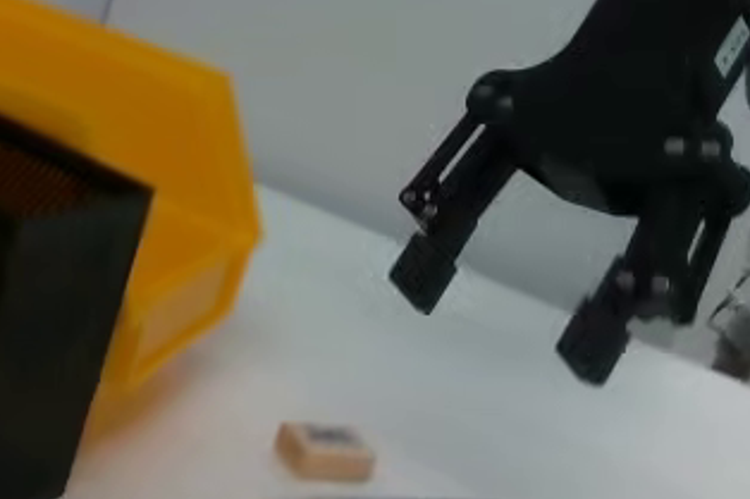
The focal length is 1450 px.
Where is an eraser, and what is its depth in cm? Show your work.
Location: (321, 452)
Endpoints: (278, 452), (371, 452)
Apparent size = 371 - 278 = 93 px
Actual size ≈ 3.5 cm
Depth = focal length · actual size / apparent size = 1450 · 3.5 / 93 = 54.6 cm
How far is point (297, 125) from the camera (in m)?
0.93
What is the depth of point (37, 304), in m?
0.41
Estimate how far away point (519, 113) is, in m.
0.45
